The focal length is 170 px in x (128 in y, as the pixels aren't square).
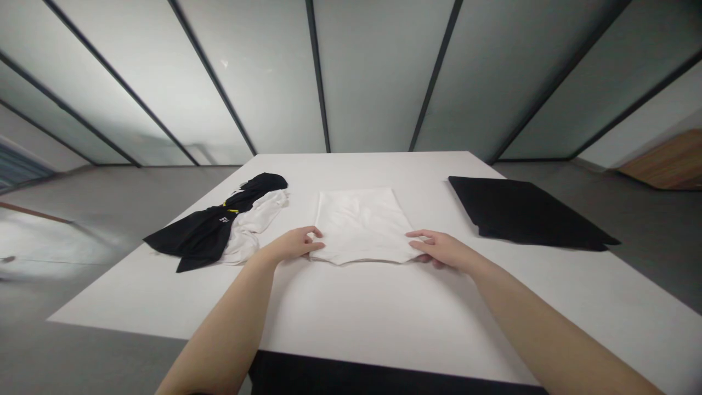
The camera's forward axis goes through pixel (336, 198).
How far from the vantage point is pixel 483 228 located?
1.502ft

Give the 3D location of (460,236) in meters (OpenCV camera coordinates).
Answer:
(0.330, 0.135, 0.453)

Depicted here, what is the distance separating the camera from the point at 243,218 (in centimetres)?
55.1

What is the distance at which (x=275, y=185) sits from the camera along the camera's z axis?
2.329ft

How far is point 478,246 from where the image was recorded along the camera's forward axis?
40.7cm

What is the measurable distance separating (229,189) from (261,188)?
15.5 centimetres

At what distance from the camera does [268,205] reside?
1.938 feet

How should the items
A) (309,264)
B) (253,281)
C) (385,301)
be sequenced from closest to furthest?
1. (253,281)
2. (385,301)
3. (309,264)

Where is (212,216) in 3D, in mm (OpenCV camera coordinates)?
(-412, 79, 568)

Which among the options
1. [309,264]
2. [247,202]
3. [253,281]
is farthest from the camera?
[247,202]

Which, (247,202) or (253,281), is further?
(247,202)

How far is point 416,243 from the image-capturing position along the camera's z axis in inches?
15.91

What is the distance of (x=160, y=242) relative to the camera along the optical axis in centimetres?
50.7

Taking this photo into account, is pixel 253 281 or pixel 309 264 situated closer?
pixel 253 281

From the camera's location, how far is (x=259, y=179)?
74.5cm

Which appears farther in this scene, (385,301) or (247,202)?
(247,202)

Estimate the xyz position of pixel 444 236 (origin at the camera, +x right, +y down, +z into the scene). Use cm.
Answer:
(24.6, 11.3, 38.6)

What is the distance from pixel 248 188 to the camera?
0.690 metres

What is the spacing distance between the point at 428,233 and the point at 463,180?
0.412 m

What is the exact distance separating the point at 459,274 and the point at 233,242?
56.3 cm

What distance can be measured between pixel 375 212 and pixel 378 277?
23.4cm

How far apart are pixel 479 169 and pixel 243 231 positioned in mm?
977

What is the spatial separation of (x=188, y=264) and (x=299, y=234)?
12.13 inches
